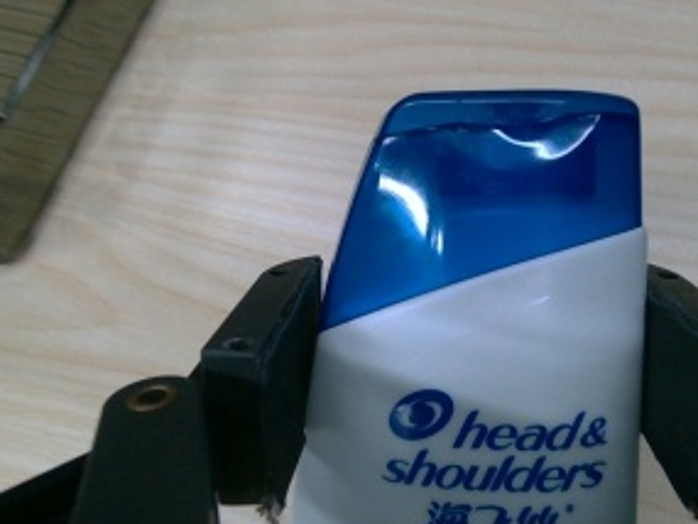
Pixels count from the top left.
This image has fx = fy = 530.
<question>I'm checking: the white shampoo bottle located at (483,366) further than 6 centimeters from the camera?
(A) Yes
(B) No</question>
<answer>A</answer>
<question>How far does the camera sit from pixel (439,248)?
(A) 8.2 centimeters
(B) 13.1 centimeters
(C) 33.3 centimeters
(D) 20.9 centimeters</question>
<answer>A</answer>
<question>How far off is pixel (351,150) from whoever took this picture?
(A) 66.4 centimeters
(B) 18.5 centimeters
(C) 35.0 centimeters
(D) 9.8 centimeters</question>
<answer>B</answer>
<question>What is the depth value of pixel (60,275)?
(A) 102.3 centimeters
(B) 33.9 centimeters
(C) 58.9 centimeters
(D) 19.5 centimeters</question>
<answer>D</answer>
